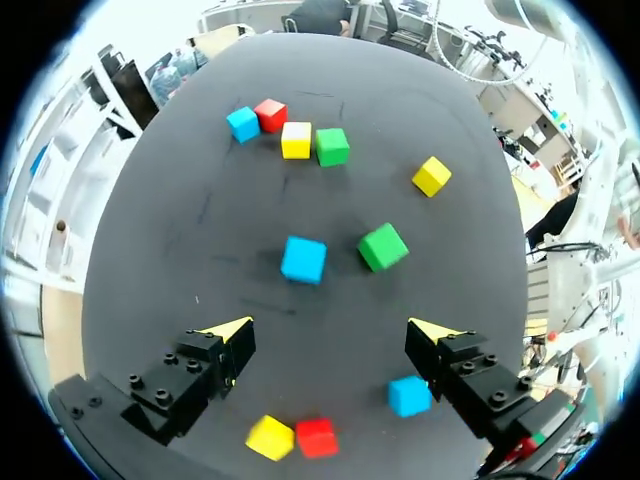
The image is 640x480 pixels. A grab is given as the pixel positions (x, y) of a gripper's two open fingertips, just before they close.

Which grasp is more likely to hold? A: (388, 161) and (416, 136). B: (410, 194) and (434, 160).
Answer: B

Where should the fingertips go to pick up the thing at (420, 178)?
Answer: [[412, 165], [444, 195]]

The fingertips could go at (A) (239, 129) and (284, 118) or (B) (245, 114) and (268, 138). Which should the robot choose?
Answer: B

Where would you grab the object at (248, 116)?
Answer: [[230, 142], [288, 112]]

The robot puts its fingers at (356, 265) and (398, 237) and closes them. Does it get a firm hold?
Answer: Yes

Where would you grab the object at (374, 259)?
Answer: [[353, 268], [401, 236]]

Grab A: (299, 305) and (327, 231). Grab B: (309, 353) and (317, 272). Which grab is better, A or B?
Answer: A

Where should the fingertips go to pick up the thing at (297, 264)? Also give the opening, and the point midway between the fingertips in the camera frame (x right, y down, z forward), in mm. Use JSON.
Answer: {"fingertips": [[275, 257], [334, 271]], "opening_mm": 55, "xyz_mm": [-22, 18, 187]}

